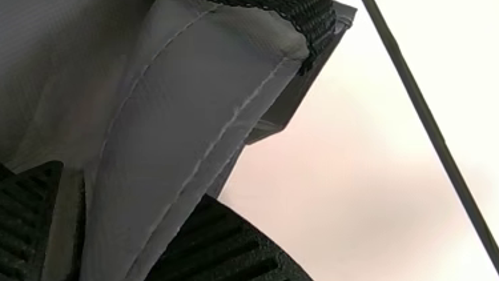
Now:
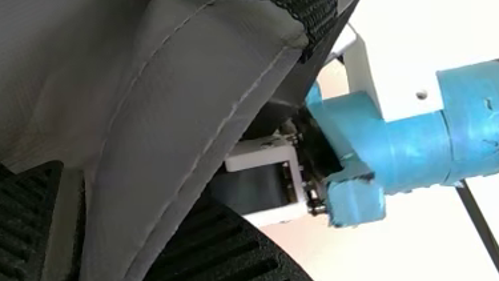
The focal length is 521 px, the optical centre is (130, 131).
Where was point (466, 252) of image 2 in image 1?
[464, 251]
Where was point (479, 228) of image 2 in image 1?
[478, 227]
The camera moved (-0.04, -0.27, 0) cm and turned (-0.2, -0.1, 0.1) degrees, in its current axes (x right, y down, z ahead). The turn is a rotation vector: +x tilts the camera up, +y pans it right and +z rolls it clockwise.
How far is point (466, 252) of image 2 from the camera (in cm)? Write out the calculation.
Match in image 1: (464, 251)
Lens distortion: too large to triangulate
Estimated depth ≈ 44.8 cm
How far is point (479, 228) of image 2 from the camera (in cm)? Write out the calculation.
Match in image 1: (478, 227)
Lens distortion: too large to triangulate
Estimated depth ≈ 46.4 cm
